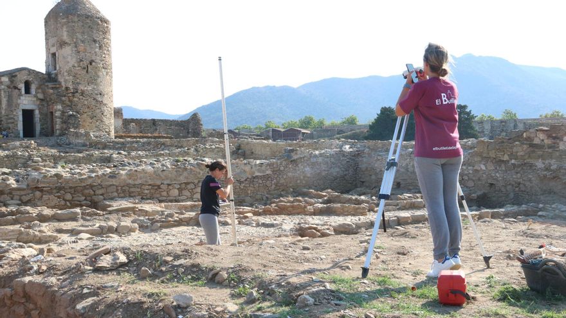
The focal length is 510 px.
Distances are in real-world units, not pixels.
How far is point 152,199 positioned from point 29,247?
192 inches

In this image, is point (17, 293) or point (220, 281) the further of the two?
point (17, 293)

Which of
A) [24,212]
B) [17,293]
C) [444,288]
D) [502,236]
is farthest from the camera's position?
[24,212]

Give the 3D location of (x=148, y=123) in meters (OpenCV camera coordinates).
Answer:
(-9.72, -2.60, 36.56)

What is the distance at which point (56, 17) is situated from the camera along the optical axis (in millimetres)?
27500

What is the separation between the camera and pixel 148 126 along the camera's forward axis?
36438 millimetres

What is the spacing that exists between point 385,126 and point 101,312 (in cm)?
4067

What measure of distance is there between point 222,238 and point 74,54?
73.2 feet

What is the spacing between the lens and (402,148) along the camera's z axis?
17609mm

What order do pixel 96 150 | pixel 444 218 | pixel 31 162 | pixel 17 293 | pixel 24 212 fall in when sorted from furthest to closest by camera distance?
pixel 96 150 → pixel 31 162 → pixel 24 212 → pixel 17 293 → pixel 444 218

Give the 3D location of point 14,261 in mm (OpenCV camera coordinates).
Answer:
(-3449, 1314, 6508)

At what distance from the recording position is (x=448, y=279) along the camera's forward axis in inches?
155

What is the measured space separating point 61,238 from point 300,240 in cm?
401

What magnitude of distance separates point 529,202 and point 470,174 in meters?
1.93

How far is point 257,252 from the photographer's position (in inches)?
229

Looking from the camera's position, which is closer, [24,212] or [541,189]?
[24,212]

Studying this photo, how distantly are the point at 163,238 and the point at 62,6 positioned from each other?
23.4 meters

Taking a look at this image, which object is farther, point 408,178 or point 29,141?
point 29,141

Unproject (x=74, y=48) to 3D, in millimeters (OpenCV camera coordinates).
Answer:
(-11316, -5998, 27469)

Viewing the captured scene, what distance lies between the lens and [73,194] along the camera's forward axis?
437 inches

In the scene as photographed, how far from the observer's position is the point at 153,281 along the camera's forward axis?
5.19 metres

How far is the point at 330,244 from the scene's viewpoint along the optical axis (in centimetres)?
710

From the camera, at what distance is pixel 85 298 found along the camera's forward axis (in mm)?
5121
